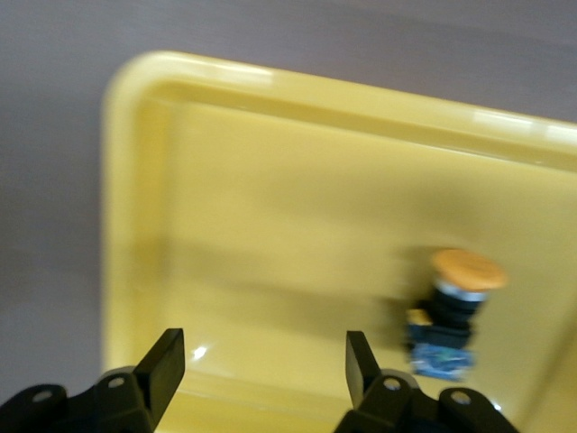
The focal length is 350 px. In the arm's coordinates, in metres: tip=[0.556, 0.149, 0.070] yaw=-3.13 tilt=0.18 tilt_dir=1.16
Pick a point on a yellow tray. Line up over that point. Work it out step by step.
Yellow tray: at (281, 203)
Where the gripper would land: (281, 276)
Gap right in the picture ≈ 0.001 m
Gap up in the picture ≈ 0.051 m
Picture right, in the arm's axes = (cos(yaw), sin(yaw)) = (cos(-3.13), sin(-3.13)) = (-1.000, -0.012)
Picture up, in the arm's axes = (-sin(yaw), cos(yaw)) = (0.012, -1.000)
Move = gap right × picture right + gap up × picture up = 0.001 × (-1.000, -0.012) + 0.051 × (0.012, -1.000) = (0.000, -0.051) m
Target = tip + move = (0.556, 0.149) + (0.000, -0.051) = (0.556, 0.098) m
Length of the move = √(0.000² + (-0.051)²) = 0.051 m
Lined up before the move (within 0.02 m)? 0.051 ≥ 0.02, so no
